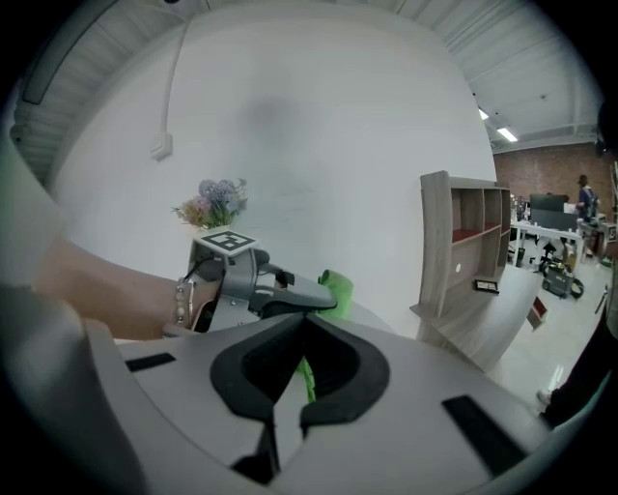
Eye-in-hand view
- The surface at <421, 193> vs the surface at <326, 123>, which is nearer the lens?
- the surface at <326, 123>
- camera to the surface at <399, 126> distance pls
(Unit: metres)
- 0.445 m
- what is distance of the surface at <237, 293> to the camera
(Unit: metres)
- 0.119 m
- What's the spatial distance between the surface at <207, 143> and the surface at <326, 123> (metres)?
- 0.434 m
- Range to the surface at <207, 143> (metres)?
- 0.401 m
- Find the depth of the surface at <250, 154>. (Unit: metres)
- 0.429 m
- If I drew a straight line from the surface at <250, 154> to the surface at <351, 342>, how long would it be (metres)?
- 0.547 m
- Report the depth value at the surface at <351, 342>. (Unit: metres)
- 0.064 m
